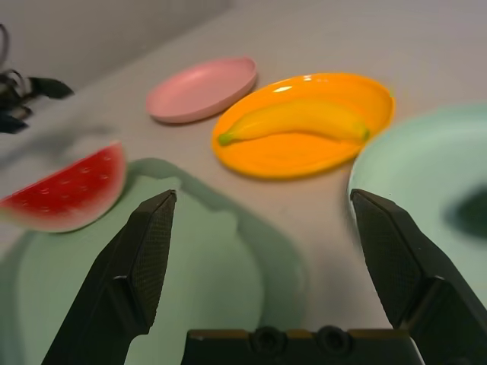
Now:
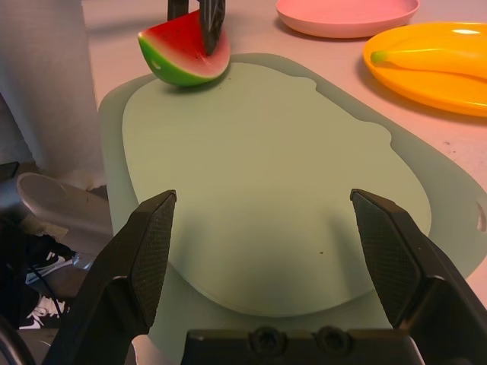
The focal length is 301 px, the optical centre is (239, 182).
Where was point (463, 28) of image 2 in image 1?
[288, 86]
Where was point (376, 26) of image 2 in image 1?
[224, 103]
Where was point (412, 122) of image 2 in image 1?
[256, 197]
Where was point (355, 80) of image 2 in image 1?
[212, 164]
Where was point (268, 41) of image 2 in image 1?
[142, 143]
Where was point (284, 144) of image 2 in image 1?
hidden
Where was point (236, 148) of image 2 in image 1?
hidden
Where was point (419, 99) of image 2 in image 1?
[258, 173]
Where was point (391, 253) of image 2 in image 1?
on the gripper
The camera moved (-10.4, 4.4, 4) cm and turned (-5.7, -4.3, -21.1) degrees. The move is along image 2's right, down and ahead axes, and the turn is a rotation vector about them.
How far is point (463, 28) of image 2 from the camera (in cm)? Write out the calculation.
In image 1: (288, 86)
Lens distortion: small
With the camera's turn undone = (288, 86) rotated by (5.7, 4.3, 21.1) degrees = (352, 80)
Shift in x = 352 - 463 = -111 px
Pixels from centre = 352 - 239 = 113 px
Depth = (focal length * move right - pixels from centre * move ahead) / shift = (301 * (-10.4) - 113 * 4) / (-111) = (-3130.4 - 452) / (-111) = -3582.4 / (-111) = 32.3 cm
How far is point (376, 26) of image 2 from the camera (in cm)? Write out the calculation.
In image 1: (224, 103)
Lens distortion: small
With the camera's turn undone = (224, 103) rotated by (5.7, 4.3, 21.1) degrees = (282, 74)
Shift in x = 282 - 376 = -94 px
Pixels from centre = 282 - 239 = 43 px
Depth = (focal length * move right - pixels from centre * move ahead) / shift = (301 * (-10.4) - 43 * 4) / (-94) = (-3130.4 - 172) / (-94) = -3302.4 / (-94) = 35.1 cm
